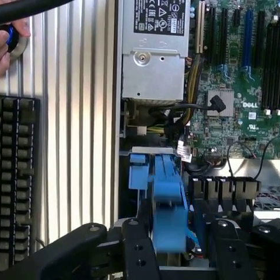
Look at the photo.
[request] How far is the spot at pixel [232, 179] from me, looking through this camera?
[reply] around 32.7cm
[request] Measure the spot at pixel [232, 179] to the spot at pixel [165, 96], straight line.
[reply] around 17.7cm
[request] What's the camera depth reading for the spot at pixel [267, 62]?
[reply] around 37.1cm
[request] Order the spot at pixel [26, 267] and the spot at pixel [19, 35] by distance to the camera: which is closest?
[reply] the spot at pixel [26, 267]
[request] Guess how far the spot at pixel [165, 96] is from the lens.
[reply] around 23.5cm
